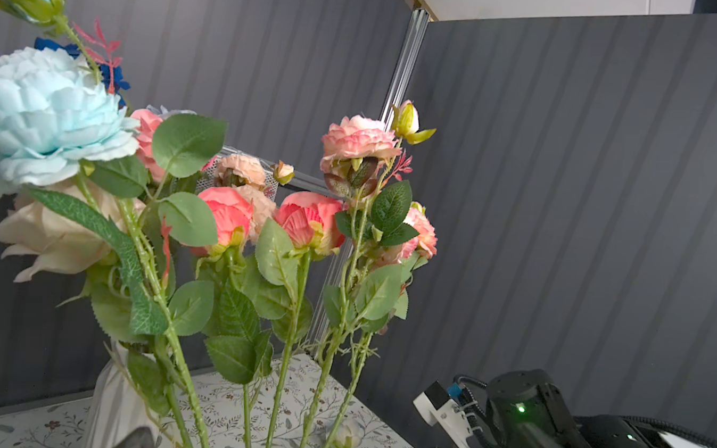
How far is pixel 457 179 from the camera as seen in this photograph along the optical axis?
88.9 cm

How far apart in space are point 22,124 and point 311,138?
2.347ft

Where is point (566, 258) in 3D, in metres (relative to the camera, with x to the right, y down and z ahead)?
(0.407, 0.066, 0.738)

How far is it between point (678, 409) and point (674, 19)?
630 mm

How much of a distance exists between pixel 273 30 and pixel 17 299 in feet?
2.005

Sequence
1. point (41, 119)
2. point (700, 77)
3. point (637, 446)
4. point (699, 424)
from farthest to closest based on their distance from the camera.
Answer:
point (700, 77) > point (699, 424) > point (637, 446) > point (41, 119)

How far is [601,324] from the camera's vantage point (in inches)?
27.28

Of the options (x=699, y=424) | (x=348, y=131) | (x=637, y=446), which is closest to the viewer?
(x=348, y=131)

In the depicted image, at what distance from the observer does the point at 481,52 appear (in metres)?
0.891

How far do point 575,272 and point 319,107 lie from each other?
0.627 metres

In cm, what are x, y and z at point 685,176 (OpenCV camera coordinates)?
(55.2, -7.4, 65.4)

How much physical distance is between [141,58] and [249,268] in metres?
0.416

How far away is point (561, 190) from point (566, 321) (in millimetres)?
244

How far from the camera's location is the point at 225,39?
630 millimetres

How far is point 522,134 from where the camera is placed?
81.4 cm

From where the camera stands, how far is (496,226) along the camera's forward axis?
2.698 feet

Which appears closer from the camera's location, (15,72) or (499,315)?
(15,72)

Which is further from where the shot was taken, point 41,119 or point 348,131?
point 348,131

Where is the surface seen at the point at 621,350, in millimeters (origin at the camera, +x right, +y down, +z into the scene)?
(471, 216, 672)

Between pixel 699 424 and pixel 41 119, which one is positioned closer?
pixel 41 119

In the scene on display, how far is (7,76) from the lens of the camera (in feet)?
0.526

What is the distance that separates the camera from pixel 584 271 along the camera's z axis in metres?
0.718

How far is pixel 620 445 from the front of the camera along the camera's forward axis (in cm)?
37.0
